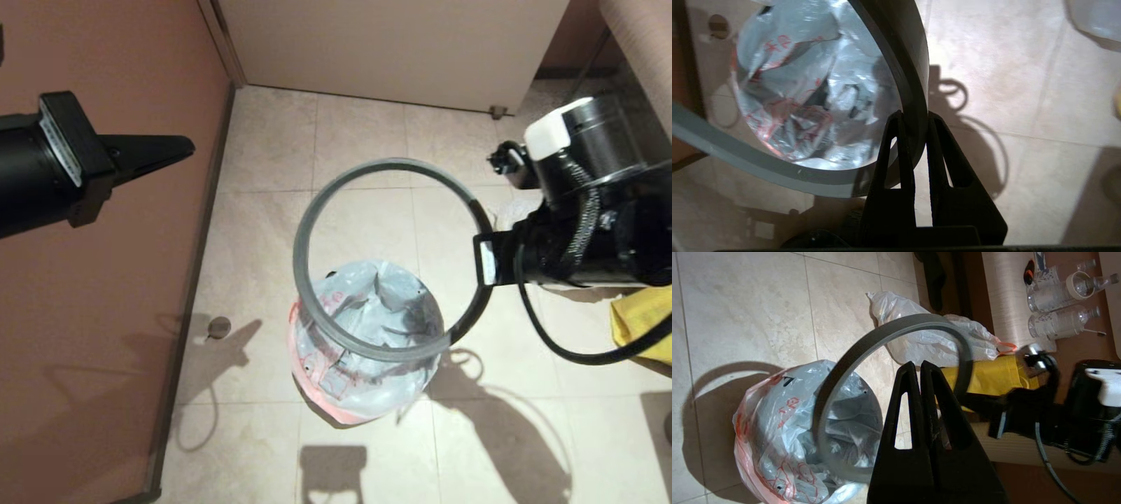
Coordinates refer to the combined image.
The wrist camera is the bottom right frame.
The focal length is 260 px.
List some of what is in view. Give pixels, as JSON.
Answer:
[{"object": "bin", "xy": [862, 410]}]

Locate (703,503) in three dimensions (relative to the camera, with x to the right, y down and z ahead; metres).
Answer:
(-0.414, 0.269, 0.550)

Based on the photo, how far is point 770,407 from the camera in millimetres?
399

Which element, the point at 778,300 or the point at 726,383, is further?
the point at 778,300

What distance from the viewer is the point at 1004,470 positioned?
1.258 m

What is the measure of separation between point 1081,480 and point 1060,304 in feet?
2.251

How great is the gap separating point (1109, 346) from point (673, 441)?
1.333m

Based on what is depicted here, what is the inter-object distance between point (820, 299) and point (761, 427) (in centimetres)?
54.6

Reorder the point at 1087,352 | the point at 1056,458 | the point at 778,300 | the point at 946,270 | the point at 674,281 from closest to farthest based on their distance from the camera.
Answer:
the point at 674,281
the point at 778,300
the point at 1056,458
the point at 1087,352
the point at 946,270

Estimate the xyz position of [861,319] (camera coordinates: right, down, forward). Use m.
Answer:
(-0.121, -0.203, 0.922)

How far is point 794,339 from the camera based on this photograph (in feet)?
2.451

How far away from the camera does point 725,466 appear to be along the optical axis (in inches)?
23.16

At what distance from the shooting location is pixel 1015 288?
2.787ft

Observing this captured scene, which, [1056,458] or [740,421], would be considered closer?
[740,421]

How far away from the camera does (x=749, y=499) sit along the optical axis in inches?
23.88

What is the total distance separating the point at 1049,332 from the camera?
0.855 m

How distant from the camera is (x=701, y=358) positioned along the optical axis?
59.3 cm

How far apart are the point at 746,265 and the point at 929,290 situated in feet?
2.500
